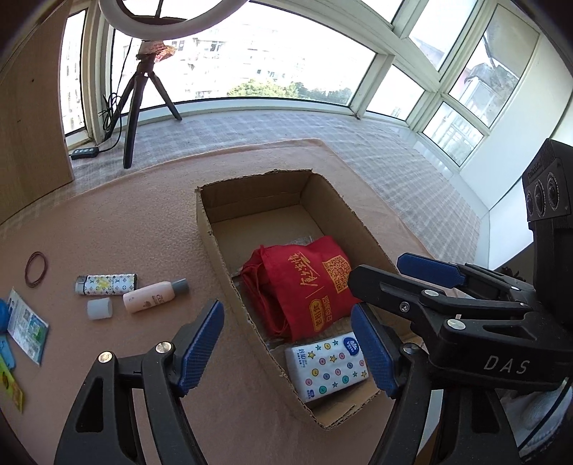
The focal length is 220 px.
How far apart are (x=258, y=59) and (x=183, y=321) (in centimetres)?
62.1

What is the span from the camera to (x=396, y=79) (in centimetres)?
76.6

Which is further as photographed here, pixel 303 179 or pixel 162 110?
pixel 162 110

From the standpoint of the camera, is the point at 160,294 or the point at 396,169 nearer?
the point at 160,294

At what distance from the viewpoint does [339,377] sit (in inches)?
6.89

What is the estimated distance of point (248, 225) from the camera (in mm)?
285

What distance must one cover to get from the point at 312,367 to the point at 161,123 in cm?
52.5

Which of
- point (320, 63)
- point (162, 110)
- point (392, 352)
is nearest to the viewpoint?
point (392, 352)

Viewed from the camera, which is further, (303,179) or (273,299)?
(303,179)

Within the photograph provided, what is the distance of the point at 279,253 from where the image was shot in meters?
0.221

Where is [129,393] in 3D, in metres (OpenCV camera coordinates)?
(-0.062, 0.059, 0.054)

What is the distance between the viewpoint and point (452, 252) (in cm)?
44.5

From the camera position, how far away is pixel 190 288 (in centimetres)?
21.8

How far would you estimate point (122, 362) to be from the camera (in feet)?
0.197

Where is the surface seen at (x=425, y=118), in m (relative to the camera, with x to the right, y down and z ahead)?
(0.929, -0.853, 1.098)

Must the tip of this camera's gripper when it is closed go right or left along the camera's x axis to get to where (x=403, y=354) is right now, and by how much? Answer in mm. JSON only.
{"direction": "right", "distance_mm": 44}

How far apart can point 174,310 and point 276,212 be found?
0.190 metres

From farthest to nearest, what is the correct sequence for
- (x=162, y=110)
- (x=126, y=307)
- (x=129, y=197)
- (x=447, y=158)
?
1. (x=447, y=158)
2. (x=162, y=110)
3. (x=129, y=197)
4. (x=126, y=307)

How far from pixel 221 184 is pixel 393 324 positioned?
0.878 feet

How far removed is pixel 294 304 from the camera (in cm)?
20.0

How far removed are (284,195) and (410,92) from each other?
48.94 inches

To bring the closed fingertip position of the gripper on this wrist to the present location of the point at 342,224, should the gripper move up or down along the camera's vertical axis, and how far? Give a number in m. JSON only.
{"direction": "up", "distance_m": 0.061}

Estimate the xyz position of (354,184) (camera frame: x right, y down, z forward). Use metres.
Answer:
(0.140, -0.126, 0.438)

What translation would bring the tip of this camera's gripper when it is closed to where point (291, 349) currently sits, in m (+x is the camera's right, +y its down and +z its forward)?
(0.004, 0.059, 0.051)

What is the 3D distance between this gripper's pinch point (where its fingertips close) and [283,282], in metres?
0.076

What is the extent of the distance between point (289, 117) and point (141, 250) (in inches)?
20.95

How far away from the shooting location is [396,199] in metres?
0.472
